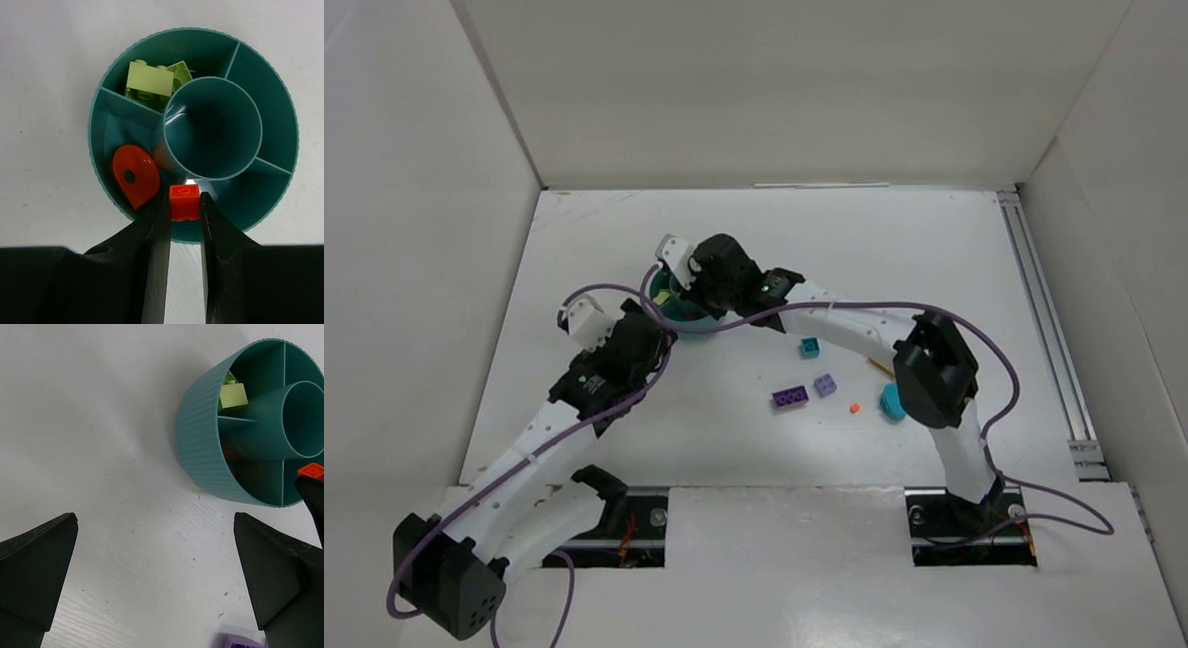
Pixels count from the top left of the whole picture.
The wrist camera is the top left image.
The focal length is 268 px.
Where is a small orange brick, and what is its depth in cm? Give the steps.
Position in the image: (184, 202)
Endpoints: (184, 183), (184, 220)
Apparent size = 220 - 183 = 37 px
True size ≈ 1.9 cm
Depth = focal length × true size / apparent size = 268 × 1.9 / 37 = 13.8 cm
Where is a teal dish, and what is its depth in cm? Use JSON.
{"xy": [265, 94], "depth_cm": 21.0}
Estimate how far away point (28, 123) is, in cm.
23.7
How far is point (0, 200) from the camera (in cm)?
22.9
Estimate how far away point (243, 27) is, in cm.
29.5
